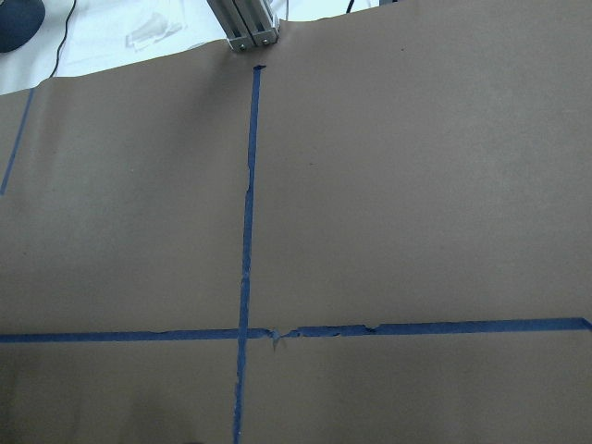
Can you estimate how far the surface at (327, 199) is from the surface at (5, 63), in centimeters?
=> approx. 87.4 cm
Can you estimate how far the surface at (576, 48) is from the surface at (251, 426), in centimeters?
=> approx. 50.2 cm
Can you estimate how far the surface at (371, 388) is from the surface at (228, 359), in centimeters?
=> approx. 14.4 cm
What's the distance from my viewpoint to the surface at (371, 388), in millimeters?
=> approx. 383 mm
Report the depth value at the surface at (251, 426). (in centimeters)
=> approx. 40.1 cm
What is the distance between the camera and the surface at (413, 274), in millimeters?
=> approx. 408 mm
